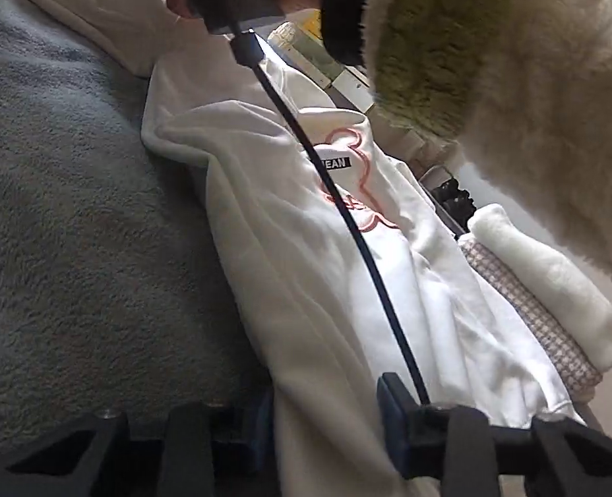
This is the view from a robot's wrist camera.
**Question:** Find the depth of pixel (205, 384). (Unit: cm) No need to be exact. Answer in JSON.
**Answer:** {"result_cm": 13}

**Question:** Tell me how much more distant pixel (308, 54) is than pixel (76, 220). (Unit: cm) No need to be exact. Answer in JSON.
**Answer:** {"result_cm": 224}

**Question:** Tell me the distance from the camera to pixel (334, 139). (Unit: cm) No need to be exact. Answer in JSON.
**Answer:** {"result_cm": 50}

**Question:** How far do you reckon pixel (334, 139) is from pixel (308, 54) in cm? No need to be exact. Answer in JSON.
**Answer:** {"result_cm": 207}

**Question:** what's the real distance pixel (455, 461) to pixel (161, 285)
(Unit: cm) No need to be exact. Answer in JSON.
**Answer:** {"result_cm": 11}

**Question:** Of pixel (161, 285) and pixel (455, 461), which lies nearer to the camera? Answer in JSON.
**Answer:** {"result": "pixel (455, 461)"}

**Question:** please estimate depth for pixel (148, 346)
(Unit: cm) No need to be exact. Answer in JSON.
**Answer:** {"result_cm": 13}

